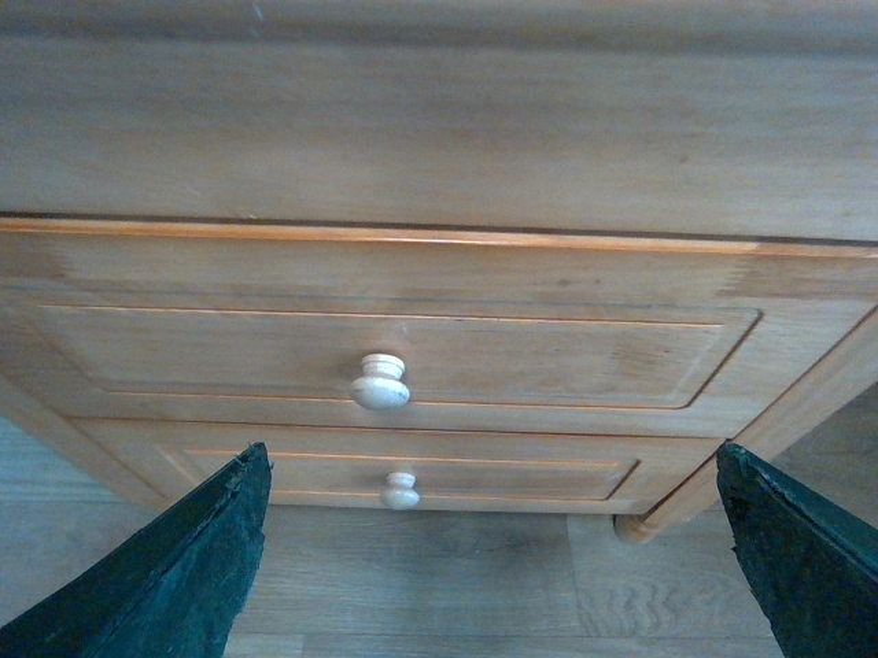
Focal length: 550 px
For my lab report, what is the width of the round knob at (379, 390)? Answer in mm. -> 19
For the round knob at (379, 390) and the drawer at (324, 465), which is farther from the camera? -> drawer
